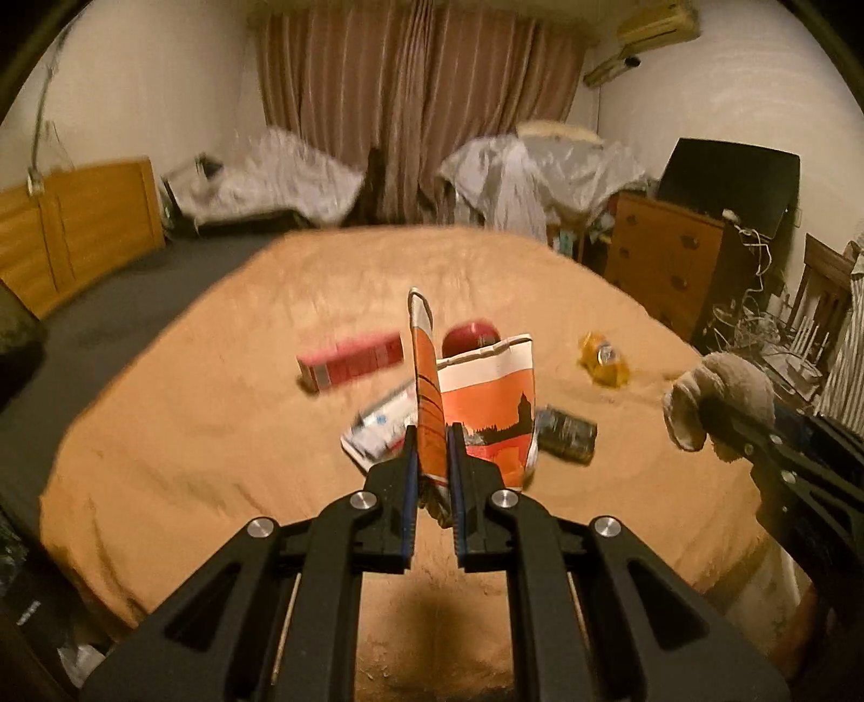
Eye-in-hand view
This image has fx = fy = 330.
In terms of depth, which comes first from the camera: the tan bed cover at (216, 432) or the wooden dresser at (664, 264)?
The tan bed cover

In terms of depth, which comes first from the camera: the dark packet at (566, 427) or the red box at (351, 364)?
The dark packet

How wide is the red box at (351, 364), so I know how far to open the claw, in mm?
51 millimetres

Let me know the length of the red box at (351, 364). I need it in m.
0.138 metres

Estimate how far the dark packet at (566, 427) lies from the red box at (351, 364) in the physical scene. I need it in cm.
26.0 centimetres

